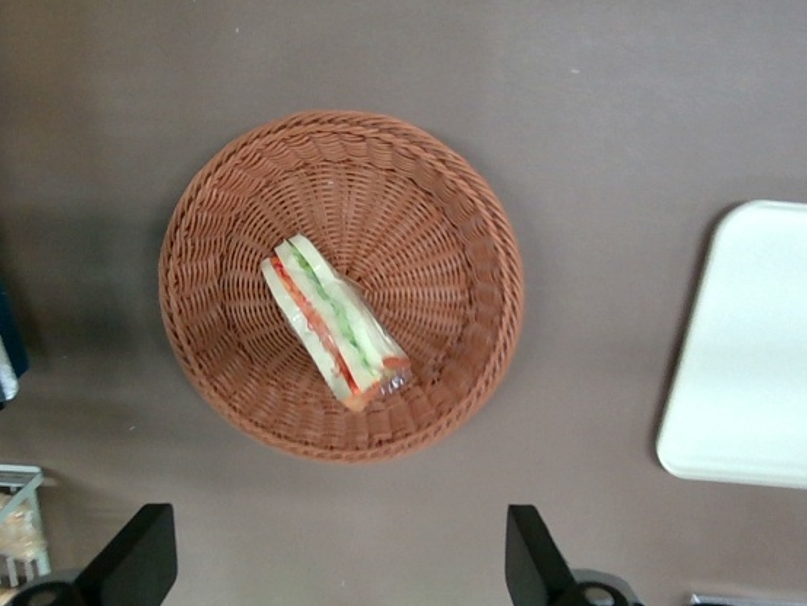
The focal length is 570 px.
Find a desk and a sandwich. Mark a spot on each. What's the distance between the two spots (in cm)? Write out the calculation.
Desk: pixel (602, 105), depth ~ 45.0 cm
Sandwich: pixel (334, 327), depth ~ 41.9 cm
Gap across the image ~ 27.6 cm
Depth gap = 45.0 - 41.9 = 3.1 cm
Straight-line distance = sqrt(gap across the image**2 + depth gap**2) = sqrt(27.6**2 + 3.1**2) = 27.8 cm
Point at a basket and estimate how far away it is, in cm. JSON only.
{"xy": [341, 283], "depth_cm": 44.3}
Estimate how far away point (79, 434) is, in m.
0.565
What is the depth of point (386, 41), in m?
0.440
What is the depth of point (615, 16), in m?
0.429
